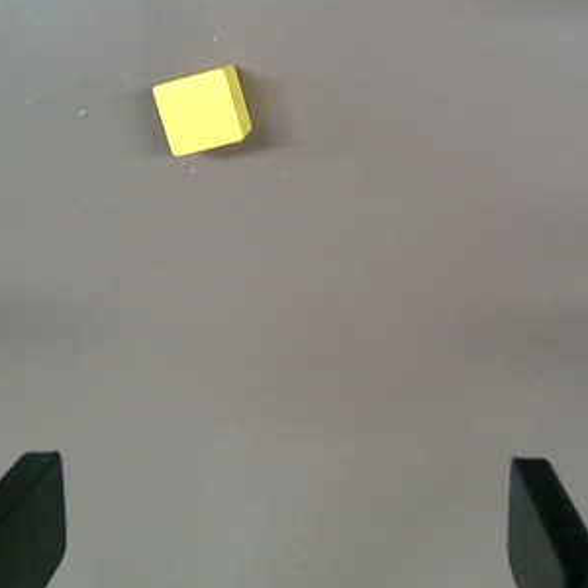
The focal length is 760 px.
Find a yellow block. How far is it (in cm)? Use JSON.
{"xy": [202, 108], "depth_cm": 50.1}
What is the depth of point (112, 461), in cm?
61.5
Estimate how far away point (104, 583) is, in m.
0.643
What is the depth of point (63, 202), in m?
0.566
